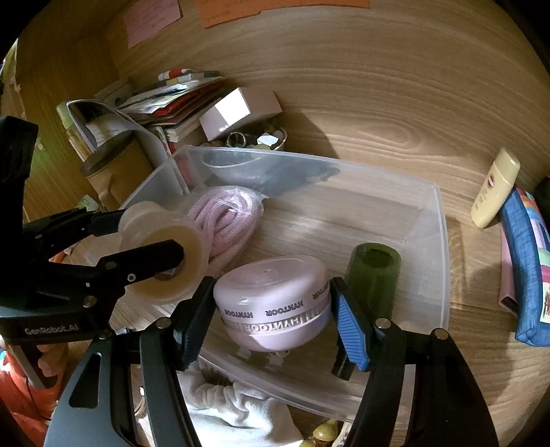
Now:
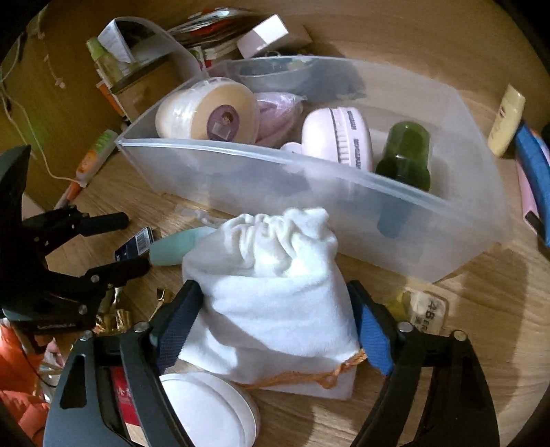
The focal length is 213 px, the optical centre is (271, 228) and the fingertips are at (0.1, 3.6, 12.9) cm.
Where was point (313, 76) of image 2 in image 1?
[280, 163]
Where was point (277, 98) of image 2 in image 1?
[237, 197]
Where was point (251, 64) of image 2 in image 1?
[211, 153]
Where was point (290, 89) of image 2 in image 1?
[254, 179]
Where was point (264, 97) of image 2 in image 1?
[224, 195]
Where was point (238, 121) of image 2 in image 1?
[184, 260]
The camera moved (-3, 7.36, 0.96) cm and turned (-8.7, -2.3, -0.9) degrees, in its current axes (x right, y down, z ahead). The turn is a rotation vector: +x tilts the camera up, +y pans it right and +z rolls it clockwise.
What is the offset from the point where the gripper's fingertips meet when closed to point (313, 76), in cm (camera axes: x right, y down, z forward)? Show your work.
In image 1: (280, 163)
Lens distortion: too large to triangulate
Depth ≈ 17.1 cm
Right of the camera ≈ 4.2 cm
Down from the camera ≈ -15.3 cm
Offset = (right, down, depth) - fingertips = (4.2, -15.3, 17.1) - (0.1, 3.6, 12.9) = (4.1, -18.9, 4.2) cm
If I closed now, would that point be between the fingertips? no
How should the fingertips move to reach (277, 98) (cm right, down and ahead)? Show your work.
In image 1: (237, 197)
Lens distortion: too large to triangulate
Depth ≈ 19.4 cm
Right of the camera ≈ 0.7 cm
Down from the camera ≈ -13.8 cm
Offset = (right, down, depth) - fingertips = (0.7, -13.8, 19.4) - (0.1, 3.6, 12.9) = (0.6, -17.4, 6.5) cm
If I closed now, would that point be between the fingertips? no
